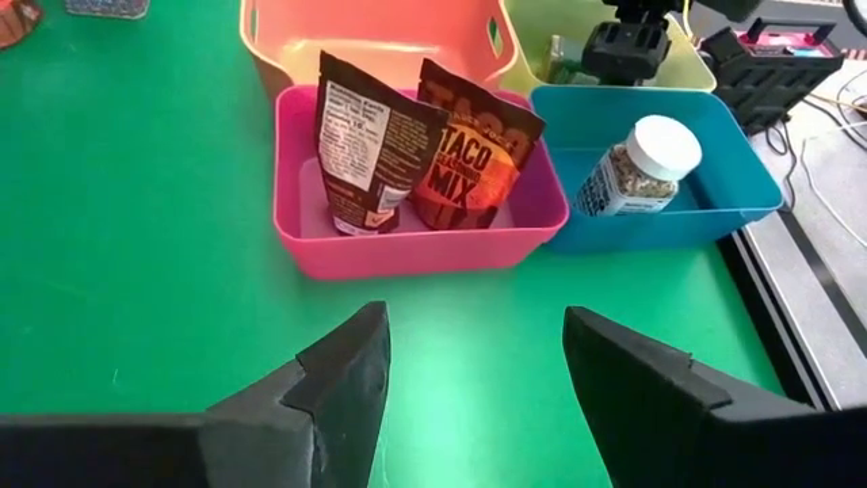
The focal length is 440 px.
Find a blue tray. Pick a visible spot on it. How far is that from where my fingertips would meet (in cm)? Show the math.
Where the fingertips would meet: pixel (483, 322), depth ≈ 10.9 cm
Blue tray: pixel (733, 183), depth ≈ 37.0 cm
Ahead = object depth - fingertip depth = 37.0 - 10.9 = 26.1 cm
Right of the fingertips ≈ 23.8 cm
Down from the fingertips ≈ -7.2 cm
Distance = sqrt(ahead^2 + right^2 + down^2) = sqrt(26.1^2 + 23.8^2 + (-7.2)^2) = 36.0 cm
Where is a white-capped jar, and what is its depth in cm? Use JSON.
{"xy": [638, 166], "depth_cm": 27.9}
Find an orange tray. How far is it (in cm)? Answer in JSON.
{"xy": [373, 34], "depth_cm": 42.4}
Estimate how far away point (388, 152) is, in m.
0.27
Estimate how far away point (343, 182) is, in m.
0.29
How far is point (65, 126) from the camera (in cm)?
33.0
